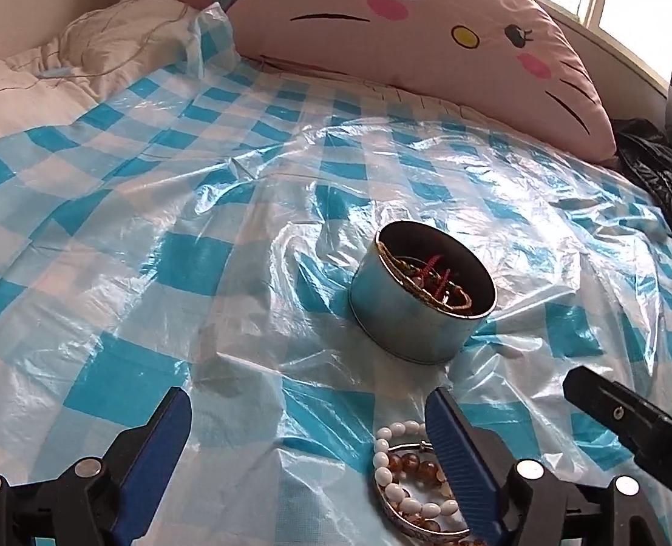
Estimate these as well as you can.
Q: Estimate the camera's range to the spot at pixel column 349, row 243.
A: 12.3 in
Q: Depth estimate for the spot at pixel column 16, row 298, please.
A: 6.0 in
Q: How much distance separates the camera from the spot at pixel column 267, row 210?
A: 12.3 in
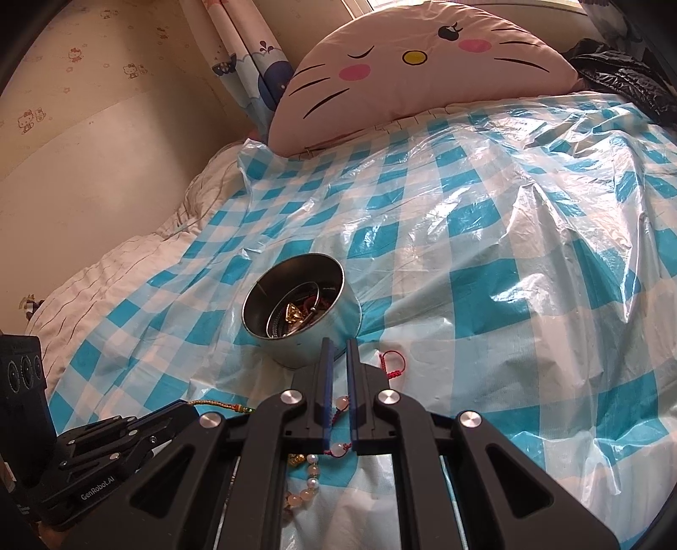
Q: Estimate the camera's range to the spot at pixel column 437, row 409.
A: 5.5 in
Q: Depth estimate for the spot at pixel column 470, row 372, please.
A: 5.6 in
Q: How much distance separates the camera from the spot at pixel column 372, row 391?
A: 3.3 in
